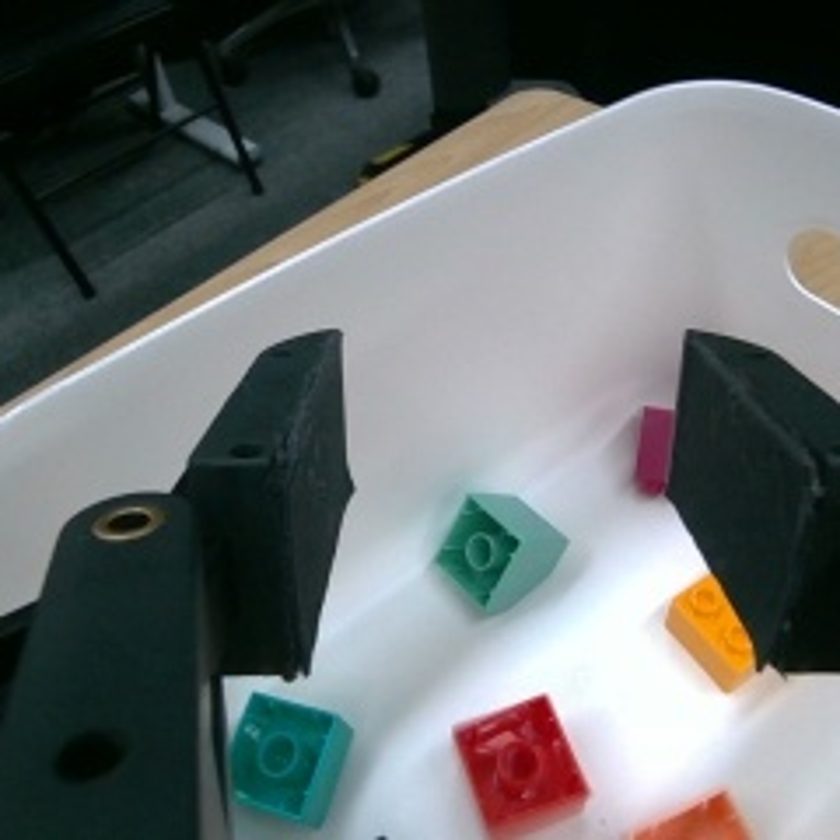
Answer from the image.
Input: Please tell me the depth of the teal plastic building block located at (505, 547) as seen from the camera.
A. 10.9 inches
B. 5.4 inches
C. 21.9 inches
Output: A. 10.9 inches
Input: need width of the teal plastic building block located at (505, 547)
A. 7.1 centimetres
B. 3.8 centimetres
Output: B. 3.8 centimetres
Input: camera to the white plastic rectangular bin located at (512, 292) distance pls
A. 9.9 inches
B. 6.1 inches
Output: A. 9.9 inches
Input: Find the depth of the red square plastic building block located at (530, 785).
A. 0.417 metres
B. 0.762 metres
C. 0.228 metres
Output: C. 0.228 metres
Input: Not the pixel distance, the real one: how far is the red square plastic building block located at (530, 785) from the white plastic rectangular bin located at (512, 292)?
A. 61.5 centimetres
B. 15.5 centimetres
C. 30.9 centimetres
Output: B. 15.5 centimetres
